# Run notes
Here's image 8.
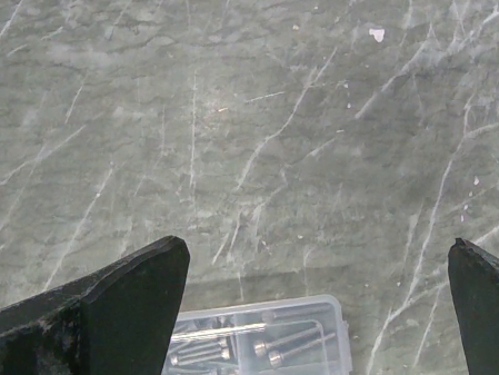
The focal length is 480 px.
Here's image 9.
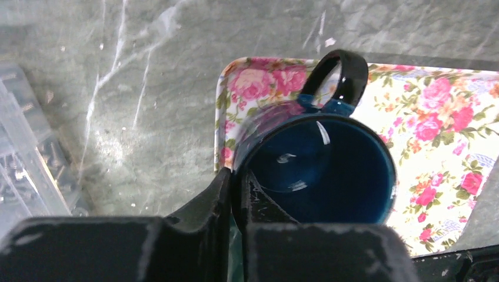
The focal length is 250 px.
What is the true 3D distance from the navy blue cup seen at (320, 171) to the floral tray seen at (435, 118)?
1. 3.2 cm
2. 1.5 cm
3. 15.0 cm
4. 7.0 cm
3. 15.0 cm
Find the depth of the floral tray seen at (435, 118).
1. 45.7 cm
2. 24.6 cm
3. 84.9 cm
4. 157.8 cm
2. 24.6 cm
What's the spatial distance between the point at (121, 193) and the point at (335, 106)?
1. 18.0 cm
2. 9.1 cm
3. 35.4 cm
1. 18.0 cm
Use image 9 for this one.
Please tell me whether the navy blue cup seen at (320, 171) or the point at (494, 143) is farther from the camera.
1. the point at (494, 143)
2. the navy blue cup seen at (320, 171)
1. the point at (494, 143)
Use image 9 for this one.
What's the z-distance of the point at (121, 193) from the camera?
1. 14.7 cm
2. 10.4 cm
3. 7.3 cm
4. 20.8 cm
4. 20.8 cm
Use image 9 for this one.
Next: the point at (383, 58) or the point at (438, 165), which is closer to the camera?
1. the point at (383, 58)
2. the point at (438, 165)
1. the point at (383, 58)
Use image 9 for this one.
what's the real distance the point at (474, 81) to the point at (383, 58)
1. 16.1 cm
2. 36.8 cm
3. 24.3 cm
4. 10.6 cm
4. 10.6 cm
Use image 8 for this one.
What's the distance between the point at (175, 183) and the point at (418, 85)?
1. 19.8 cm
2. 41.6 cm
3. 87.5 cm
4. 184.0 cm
1. 19.8 cm
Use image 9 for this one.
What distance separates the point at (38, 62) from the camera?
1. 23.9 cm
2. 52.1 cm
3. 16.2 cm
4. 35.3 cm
3. 16.2 cm
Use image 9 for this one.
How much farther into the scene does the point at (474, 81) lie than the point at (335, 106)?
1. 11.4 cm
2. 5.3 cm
1. 11.4 cm
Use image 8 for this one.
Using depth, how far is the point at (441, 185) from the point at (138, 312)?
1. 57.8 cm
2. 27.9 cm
2. 27.9 cm
